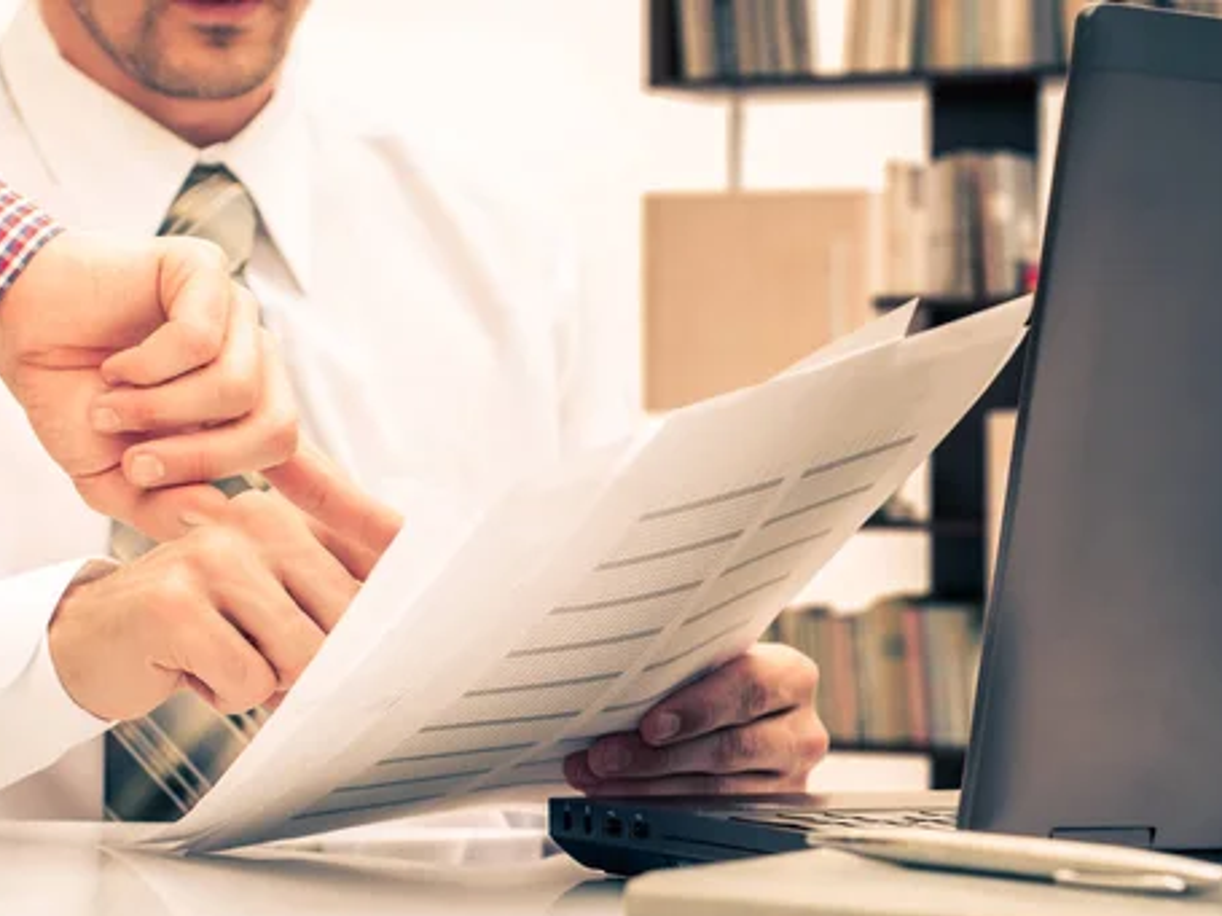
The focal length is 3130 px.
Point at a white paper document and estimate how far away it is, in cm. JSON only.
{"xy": [597, 589], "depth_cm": 96.0}
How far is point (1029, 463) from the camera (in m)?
0.864
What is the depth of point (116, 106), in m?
1.642
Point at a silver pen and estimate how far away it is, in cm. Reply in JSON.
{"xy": [1029, 860], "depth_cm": 80.7}
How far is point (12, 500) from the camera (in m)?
1.596
